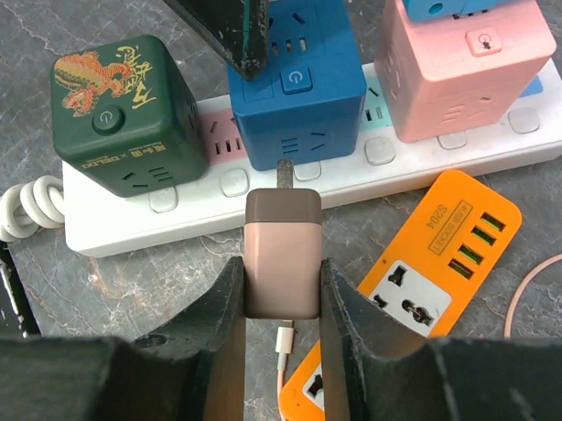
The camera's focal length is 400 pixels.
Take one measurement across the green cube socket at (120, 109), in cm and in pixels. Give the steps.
True size ≈ 7.4 cm
Edge pixels: (105, 46), (142, 193)
Size in the image = sqrt((142 - 105)^2 + (193 - 46)^2) = 152 px
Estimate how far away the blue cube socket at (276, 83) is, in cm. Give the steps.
True size ≈ 5.8 cm
Edge pixels: (230, 92), (361, 69)
Size in the image = sqrt((361 - 230)^2 + (92 - 69)^2) = 133 px
Depth = focal length * true size / size in the image = 400 * 5.8 / 133 = 17.4 cm
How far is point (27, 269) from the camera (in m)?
0.25
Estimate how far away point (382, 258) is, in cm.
20.7
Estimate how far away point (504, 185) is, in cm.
24.3
